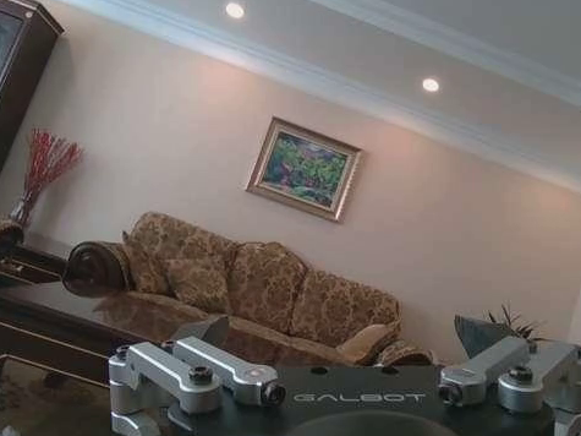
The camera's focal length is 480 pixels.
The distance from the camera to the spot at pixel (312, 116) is 396.6 cm.
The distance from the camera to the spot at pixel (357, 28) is 313.6 cm.
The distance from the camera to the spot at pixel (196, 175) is 387.2 cm.
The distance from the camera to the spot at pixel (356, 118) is 398.7 cm.
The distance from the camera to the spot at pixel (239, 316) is 340.0 cm.
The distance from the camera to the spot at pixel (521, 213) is 400.1 cm.
